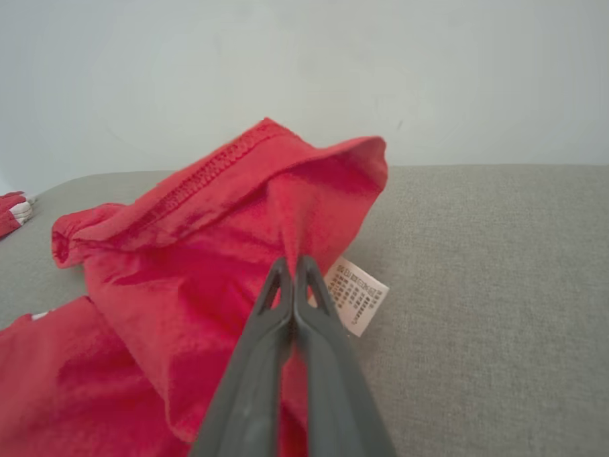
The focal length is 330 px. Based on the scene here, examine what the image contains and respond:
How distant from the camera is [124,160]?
0.741 metres

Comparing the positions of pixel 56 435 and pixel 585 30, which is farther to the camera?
pixel 585 30

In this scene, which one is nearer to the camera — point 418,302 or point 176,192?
point 176,192

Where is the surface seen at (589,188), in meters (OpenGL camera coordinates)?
(0.231, 0.033, -0.259)

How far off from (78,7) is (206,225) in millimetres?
676

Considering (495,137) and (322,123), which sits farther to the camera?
(322,123)

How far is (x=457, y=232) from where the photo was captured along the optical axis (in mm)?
234

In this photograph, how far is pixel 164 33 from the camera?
0.551 metres

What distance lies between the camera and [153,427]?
0.480 feet

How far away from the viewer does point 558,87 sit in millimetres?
403

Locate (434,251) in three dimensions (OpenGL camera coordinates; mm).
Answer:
(89, -16, -222)

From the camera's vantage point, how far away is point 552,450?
0.385ft

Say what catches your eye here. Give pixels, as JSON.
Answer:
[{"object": "white care label", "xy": [355, 294]}]

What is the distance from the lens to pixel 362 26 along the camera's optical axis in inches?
17.65

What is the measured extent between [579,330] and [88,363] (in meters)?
0.252

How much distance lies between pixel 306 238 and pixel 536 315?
134mm

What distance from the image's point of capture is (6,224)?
15.83 inches

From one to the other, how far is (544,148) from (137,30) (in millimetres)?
651
